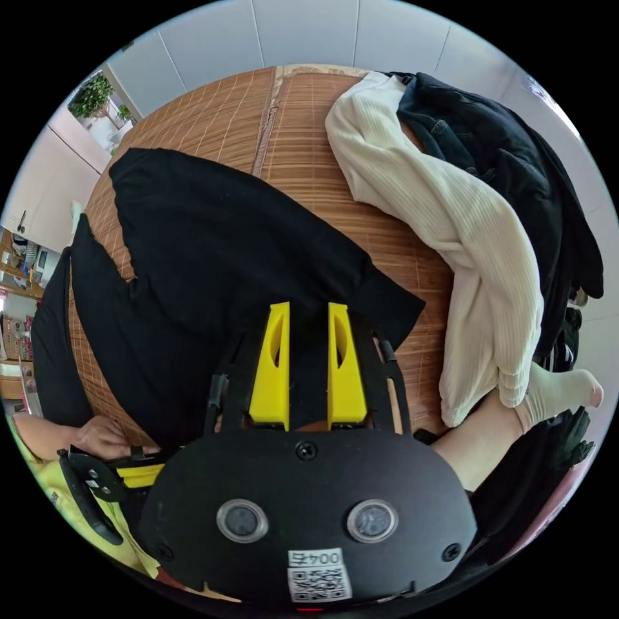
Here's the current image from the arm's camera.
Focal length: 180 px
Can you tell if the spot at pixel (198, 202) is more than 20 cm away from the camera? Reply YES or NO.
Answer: YES
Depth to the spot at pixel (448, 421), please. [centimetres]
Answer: Approximately 21.0 cm.
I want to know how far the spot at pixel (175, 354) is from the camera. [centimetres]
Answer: It's about 22.8 cm away.
